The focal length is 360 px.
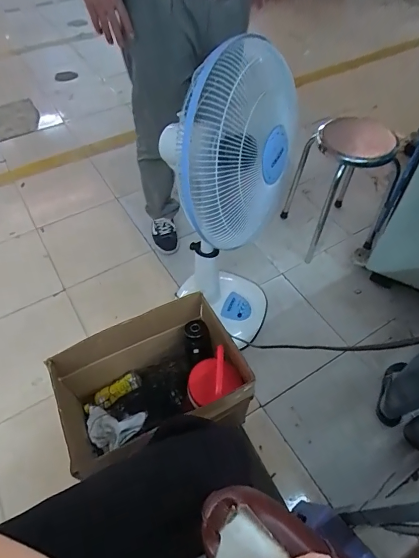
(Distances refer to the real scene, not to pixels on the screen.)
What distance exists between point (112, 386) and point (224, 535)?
946mm

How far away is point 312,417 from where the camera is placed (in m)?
1.201

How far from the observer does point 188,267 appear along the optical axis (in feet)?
5.364

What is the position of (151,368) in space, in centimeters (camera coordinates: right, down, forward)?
(-20.1, 30.9, 125.4)

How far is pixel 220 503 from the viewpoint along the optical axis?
275mm

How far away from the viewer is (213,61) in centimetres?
62.9

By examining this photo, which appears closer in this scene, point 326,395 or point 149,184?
point 326,395

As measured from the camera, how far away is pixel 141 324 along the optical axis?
1.014 metres

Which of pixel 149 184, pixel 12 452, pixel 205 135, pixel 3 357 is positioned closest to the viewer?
pixel 205 135

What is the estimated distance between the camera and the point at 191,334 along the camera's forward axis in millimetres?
1098

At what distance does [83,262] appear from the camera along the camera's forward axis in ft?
5.224

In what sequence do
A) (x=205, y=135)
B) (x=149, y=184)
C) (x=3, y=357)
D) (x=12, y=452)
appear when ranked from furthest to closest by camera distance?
(x=149, y=184) → (x=3, y=357) → (x=12, y=452) → (x=205, y=135)

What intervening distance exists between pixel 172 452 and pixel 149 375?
2.764 ft

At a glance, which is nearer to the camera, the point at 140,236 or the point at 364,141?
the point at 364,141

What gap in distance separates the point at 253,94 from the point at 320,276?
1019 mm

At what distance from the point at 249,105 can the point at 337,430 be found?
1006mm

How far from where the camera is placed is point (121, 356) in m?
1.098

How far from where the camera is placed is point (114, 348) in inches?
41.37

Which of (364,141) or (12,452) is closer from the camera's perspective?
(12,452)

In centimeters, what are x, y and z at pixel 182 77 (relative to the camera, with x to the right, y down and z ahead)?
(-8.1, -59.6, 106.8)

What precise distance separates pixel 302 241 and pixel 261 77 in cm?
97.1

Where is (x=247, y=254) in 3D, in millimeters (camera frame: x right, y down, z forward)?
(154, -101, 1464)

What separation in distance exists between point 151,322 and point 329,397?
2.192 ft
